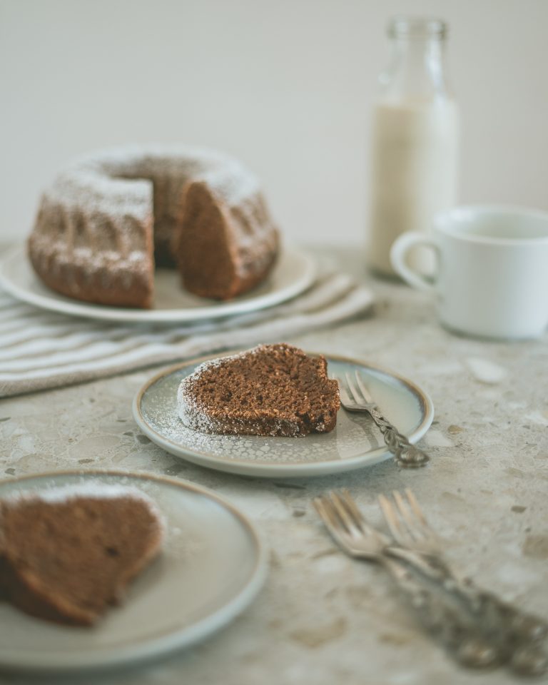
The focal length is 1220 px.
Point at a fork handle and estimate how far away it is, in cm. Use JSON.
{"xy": [444, 619], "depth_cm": 53.8}
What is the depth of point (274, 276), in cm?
100.5
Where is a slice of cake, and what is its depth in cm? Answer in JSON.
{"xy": [260, 394], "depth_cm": 70.1}
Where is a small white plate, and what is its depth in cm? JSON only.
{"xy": [285, 451], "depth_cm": 66.3}
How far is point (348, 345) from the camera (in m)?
0.885
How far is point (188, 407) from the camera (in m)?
0.684
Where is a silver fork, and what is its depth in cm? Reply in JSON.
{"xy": [407, 581], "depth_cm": 55.7}
